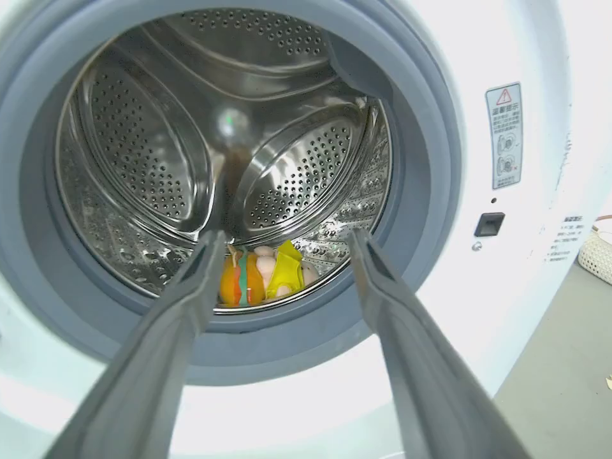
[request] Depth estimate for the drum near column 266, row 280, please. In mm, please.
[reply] Around 475 millimeters.
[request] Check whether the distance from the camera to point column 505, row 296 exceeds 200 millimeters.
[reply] Yes.
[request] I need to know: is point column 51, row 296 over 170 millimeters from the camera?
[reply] Yes.
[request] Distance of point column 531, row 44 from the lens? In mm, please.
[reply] Around 195 millimeters.
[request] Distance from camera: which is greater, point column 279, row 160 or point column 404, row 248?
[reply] Point column 279, row 160.
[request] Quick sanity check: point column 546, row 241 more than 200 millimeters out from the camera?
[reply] Yes.
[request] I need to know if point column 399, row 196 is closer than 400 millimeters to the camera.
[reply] Yes.
